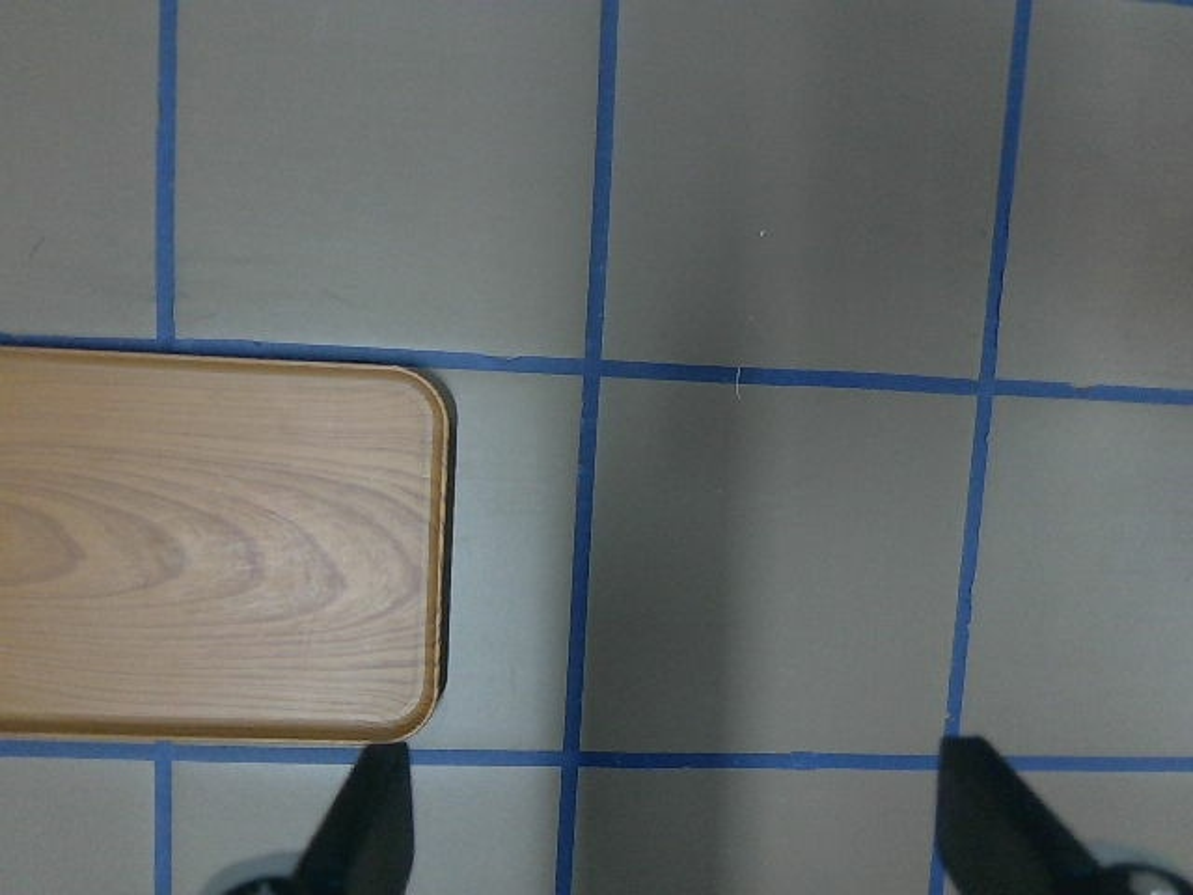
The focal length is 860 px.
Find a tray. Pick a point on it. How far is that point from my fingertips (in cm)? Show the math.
Where the fingertips would meet: at (668, 760), depth ≈ 16.0 cm
Tray: at (226, 526), depth ≈ 50.1 cm
Forward = object depth − fingertip depth = 50.1 − 16.0 = 34.1 cm
Right of the fingertips ≈ -23.1 cm
Down from the fingertips ≈ -1.2 cm
Distance = √(forward² + right² + down²) = √(34.1² + (-23.1)² + (-1.2)²) = 41.2 cm
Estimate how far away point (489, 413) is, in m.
0.507
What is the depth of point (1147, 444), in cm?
54.1
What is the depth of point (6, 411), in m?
0.484
